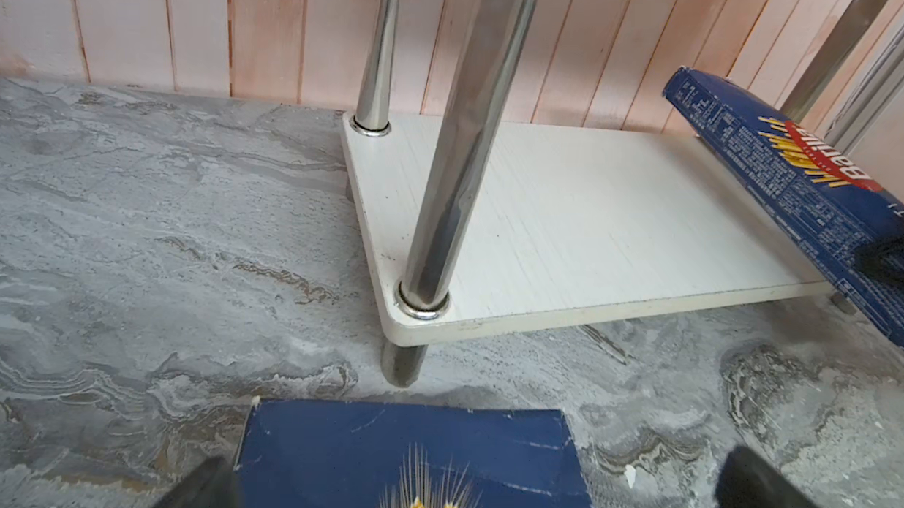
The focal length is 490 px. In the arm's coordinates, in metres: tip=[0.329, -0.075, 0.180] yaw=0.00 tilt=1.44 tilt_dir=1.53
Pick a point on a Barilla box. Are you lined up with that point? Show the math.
Barilla box: at (834, 210)
Spot straight below the gripper: below the picture
Offset right in the picture ≈ 0.266 m
Offset up in the picture ≈ 0.223 m
Picture right, in the arm's axes = (cos(yaw), sin(yaw)) = (cos(0.00), sin(0.00)) = (1.000, 0.000)
Picture up, in the arm's axes = (-sin(yaw), cos(yaw)) = (0.000, 1.000)
Move = offset right × picture right + offset up × picture up = 0.266 × (1.000, 0.000) + 0.223 × (0.000, 1.000) = (0.266, 0.223) m
Target = tip + move = (0.329, -0.075) + (0.266, 0.223) = (0.595, 0.148) m
Distance to move = √(0.266² + 0.223²) = 0.347 m
Lined up (within 0.02 m)? 0.347 ≥ 0.02, so no
